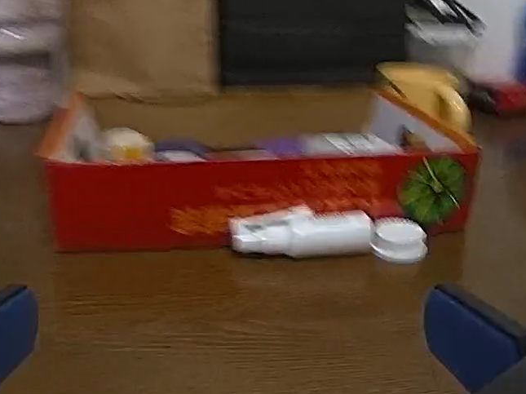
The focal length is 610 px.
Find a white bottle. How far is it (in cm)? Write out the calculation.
Location: (333, 233)
Edges: (231, 240), (372, 231)
Size in the image = √((372 − 231)² + (240 − 231)²) = 141 px
Physical size ≈ 10.1 cm
Distance from the camera = focal length × physical size ÷ size in the image = 610 × 10.1 ÷ 141 = 43.7 cm
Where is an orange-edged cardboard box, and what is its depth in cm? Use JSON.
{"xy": [102, 204], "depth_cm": 42.0}
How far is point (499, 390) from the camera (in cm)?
7.4
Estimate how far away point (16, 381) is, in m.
0.287
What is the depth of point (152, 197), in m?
0.424
